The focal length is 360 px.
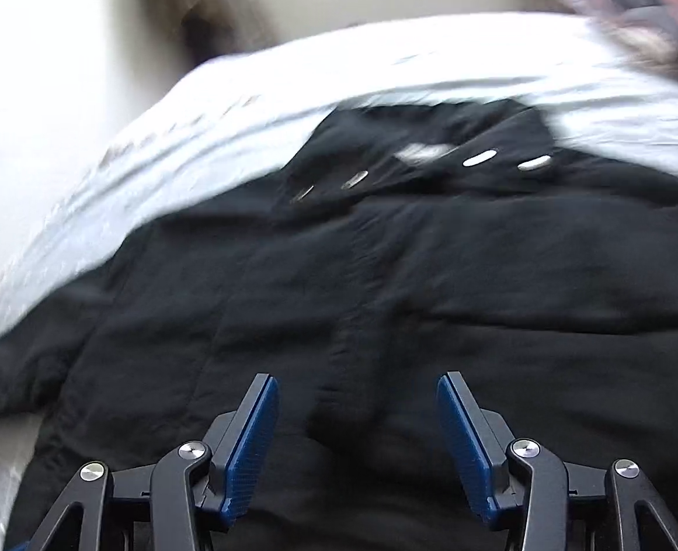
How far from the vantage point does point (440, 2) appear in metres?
1.511

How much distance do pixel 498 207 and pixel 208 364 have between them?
200mm

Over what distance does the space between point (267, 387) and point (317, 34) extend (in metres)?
2.198

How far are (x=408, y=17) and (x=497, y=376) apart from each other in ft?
6.953

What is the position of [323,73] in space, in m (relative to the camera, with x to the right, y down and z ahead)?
(-0.036, -0.396, 0.633)

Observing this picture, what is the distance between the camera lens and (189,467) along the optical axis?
0.070 meters

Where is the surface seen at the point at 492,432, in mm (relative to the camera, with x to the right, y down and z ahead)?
(39, 40, 80)

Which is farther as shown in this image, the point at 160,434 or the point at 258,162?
the point at 258,162

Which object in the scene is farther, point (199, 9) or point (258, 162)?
point (199, 9)

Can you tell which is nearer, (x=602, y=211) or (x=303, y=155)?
(x=602, y=211)

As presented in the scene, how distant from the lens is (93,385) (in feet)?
0.708

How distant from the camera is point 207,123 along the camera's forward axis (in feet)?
2.052

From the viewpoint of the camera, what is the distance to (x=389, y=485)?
0.135 meters

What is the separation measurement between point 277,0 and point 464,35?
5.071 ft

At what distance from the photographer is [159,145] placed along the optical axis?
0.646 metres

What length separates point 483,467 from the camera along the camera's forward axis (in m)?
0.069

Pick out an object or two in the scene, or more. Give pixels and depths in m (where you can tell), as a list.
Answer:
- bed (660, 99)
- jacket (504, 298): 0.157 m

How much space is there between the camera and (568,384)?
0.399 ft
